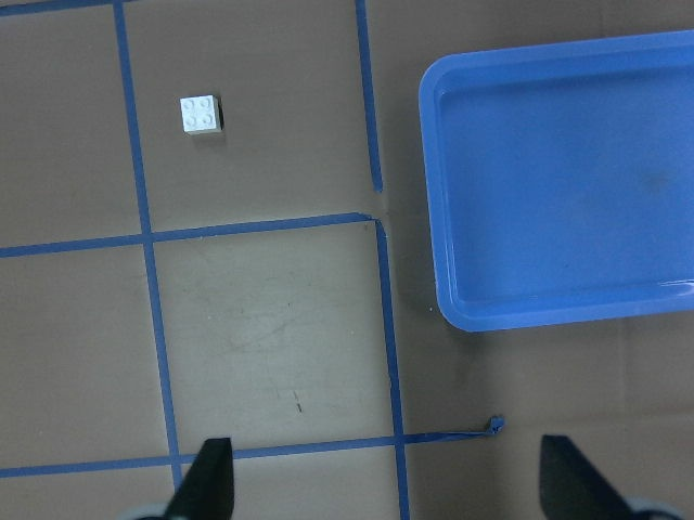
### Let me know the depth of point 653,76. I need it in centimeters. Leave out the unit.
50.2

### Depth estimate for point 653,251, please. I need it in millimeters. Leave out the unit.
516

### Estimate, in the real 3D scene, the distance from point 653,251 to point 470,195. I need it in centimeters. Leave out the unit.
19.8

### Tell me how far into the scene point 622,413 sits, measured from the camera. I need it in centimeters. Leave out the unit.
53.3

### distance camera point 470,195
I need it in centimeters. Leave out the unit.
51.4

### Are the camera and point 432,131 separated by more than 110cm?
No.

